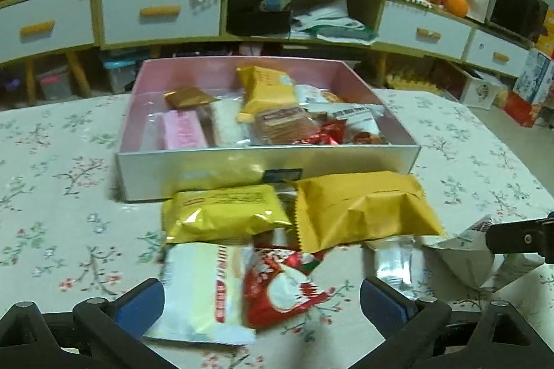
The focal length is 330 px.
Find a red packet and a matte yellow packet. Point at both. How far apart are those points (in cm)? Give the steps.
Red packet: at (279, 291), depth ≈ 17.1 cm
Matte yellow packet: at (267, 87), depth ≈ 31.2 cm
Offset across the image ≈ 16.0 cm
Depth offset = 31.2 - 17.1 = 14.1 cm
Total distance = sqrt(offset across the image^2 + depth offset^2) = sqrt(16.0^2 + 14.1^2) = 21.3 cm
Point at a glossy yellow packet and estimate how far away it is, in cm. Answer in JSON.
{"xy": [338, 209], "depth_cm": 21.3}
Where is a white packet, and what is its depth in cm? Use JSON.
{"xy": [203, 276], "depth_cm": 19.4}
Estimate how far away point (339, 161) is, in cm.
25.6
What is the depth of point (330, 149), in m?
0.246
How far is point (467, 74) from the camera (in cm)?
118.8
